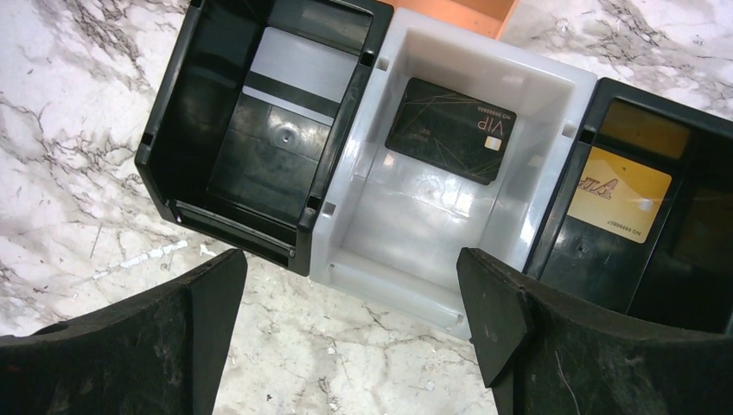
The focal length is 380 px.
Does the gripper's pointing line miss the tray near (333,173) by more than 20 mm? (yes/no)
=> yes
Looking at the frame, which way is the gold credit card near (618,194) from the dark card near (450,130), up or down?
=> down
Is the silver-white card near (297,65) to the left of the parallel jaws? (yes/no)
=> yes
